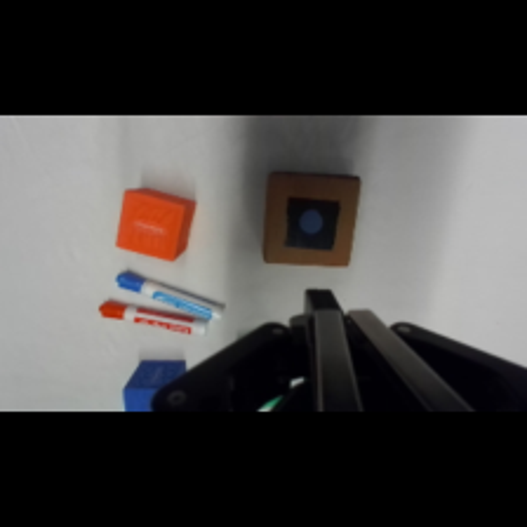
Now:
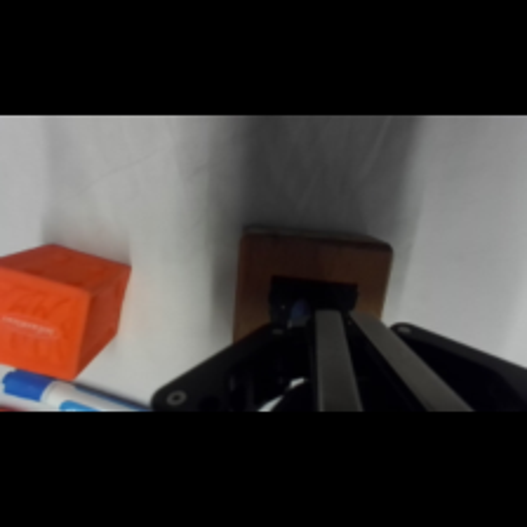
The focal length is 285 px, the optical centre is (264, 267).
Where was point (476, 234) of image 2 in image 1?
[419, 173]
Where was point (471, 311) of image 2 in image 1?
[419, 227]
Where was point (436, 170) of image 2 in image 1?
[391, 131]
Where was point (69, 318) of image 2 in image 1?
[172, 223]
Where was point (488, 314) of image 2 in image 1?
[431, 229]
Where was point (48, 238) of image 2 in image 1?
[144, 183]
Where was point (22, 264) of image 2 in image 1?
[143, 193]
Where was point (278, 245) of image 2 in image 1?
[291, 178]
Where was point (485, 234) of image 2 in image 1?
[425, 173]
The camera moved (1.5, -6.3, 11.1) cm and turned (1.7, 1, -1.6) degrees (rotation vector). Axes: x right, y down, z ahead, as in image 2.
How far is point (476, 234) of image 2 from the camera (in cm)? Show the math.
Same point in image 1: (419, 173)
Lens distortion: small
Corrected for the turn = (419, 173) rotated by (-1.7, -1, 1.6) degrees = (414, 187)
Parallax in x = 414 - 476 = -62 px
Pixels from centre = 414 - 264 = 150 px
Depth = (focal length * move right - pixels from centre * move ahead) / parallax = (285 * 1.5 - 150 * 11.1) / (-62) = (427.5 - 1665) / (-62) = -1237.5 / (-62) = 20.0 cm
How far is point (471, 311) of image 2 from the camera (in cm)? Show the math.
Same point in image 1: (419, 227)
Lens distortion: small
Corrected for the turn = (419, 227) rotated by (-1.7, -1, 1.6) degrees = (413, 240)
Parallax in y = 240 - 311 = -71 px
Pixels from centre = 240 - 267 = -27 px
Depth = (focal length * move down - pixels from centre * move ahead) / parallax = (285 * (-6.3) - (-27) * 11.1) / (-71) = (-1795.5 - (-299.7)) / (-71) = -1495.8 / (-71) = 21.1 cm
